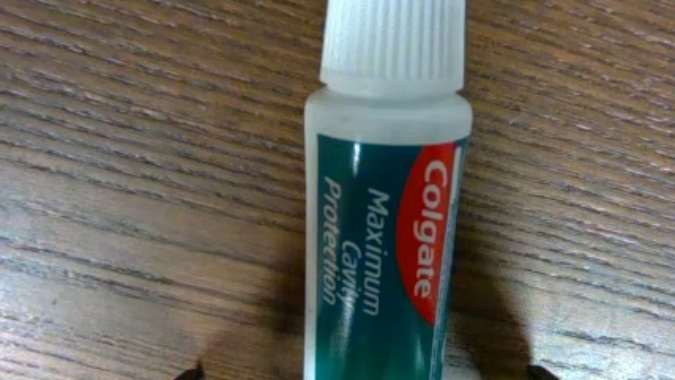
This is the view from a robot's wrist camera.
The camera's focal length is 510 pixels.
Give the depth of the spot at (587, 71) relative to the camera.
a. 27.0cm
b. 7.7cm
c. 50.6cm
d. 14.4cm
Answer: b.
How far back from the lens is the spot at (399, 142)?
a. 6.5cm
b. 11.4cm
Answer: a.
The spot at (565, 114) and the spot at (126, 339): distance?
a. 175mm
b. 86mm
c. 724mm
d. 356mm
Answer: b.
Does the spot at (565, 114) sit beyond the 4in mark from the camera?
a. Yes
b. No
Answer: b.
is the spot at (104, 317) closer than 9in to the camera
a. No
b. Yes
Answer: b.
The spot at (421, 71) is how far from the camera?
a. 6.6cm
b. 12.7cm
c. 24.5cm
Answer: a.
